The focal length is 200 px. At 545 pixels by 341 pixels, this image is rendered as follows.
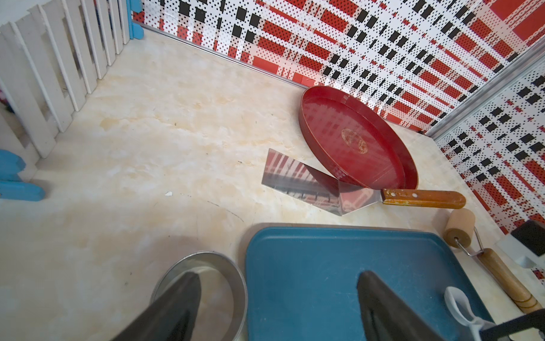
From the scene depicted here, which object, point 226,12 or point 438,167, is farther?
point 438,167

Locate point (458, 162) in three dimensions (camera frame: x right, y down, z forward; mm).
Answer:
(646, -27, 682)

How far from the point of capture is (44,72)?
0.564 ft

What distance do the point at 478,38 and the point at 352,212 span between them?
596mm

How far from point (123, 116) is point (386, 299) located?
30.3 cm

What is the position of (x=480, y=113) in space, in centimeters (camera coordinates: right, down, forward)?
(68.6, -17.5, 64.4)

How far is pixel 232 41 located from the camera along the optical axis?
1.525 feet

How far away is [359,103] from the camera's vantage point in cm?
52.5

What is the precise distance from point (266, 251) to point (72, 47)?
0.924 ft

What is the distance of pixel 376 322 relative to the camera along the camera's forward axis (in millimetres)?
78

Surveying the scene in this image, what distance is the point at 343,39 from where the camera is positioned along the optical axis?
489 mm

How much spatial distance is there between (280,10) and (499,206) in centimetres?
78.7

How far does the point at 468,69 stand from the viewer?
1.892ft

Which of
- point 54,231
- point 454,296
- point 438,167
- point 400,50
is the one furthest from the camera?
point 438,167

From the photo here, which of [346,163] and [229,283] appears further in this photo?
[346,163]

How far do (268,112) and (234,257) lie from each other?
0.26 m

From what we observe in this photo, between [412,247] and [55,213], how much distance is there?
44.2 cm

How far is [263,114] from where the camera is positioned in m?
0.37

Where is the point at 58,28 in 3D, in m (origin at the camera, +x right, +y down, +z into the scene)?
(-0.187, -0.116, 0.179)

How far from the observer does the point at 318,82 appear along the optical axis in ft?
1.86

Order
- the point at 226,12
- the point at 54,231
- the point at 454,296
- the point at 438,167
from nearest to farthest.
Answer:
the point at 54,231
the point at 454,296
the point at 226,12
the point at 438,167

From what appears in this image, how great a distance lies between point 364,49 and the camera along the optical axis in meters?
0.52

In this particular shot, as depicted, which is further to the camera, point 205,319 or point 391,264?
point 391,264
